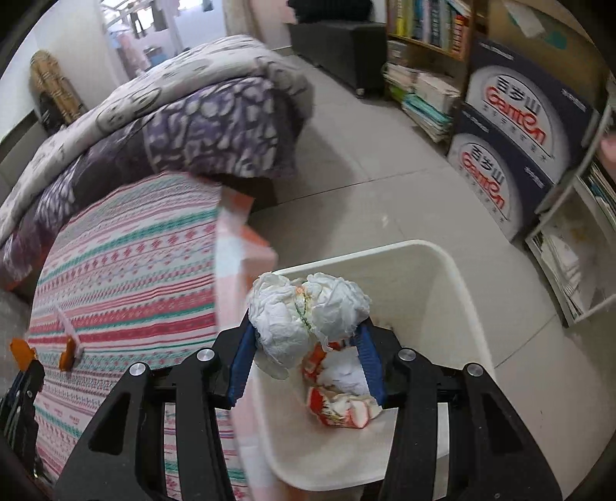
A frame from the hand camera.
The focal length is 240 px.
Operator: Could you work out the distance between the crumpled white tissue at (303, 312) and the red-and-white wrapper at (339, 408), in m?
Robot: 0.291
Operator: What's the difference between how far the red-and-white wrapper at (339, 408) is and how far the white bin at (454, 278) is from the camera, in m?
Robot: 0.084
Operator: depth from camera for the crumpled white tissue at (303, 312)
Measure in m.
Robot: 0.104
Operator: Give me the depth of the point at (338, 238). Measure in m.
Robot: 0.574
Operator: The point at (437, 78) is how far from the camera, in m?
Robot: 0.604
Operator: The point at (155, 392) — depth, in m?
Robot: 0.058
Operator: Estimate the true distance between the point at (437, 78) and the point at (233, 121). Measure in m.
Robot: 0.772
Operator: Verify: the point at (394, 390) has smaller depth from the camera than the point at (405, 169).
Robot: Yes.
